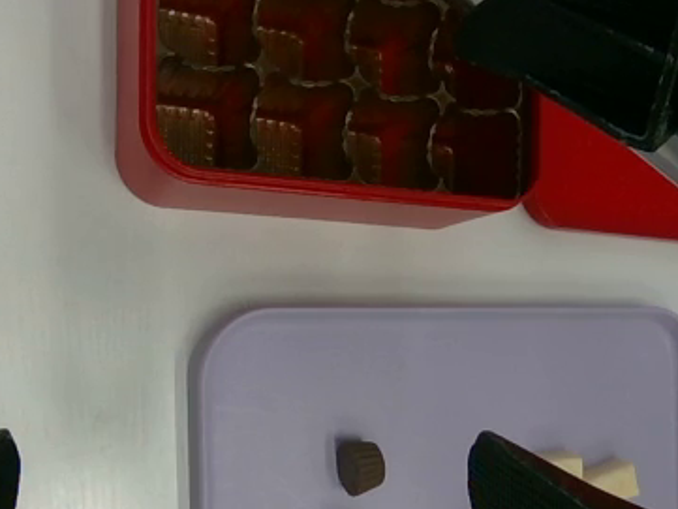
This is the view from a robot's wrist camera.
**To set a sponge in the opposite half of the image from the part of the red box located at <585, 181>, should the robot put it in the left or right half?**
left

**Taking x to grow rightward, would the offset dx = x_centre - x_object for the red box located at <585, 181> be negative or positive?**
negative

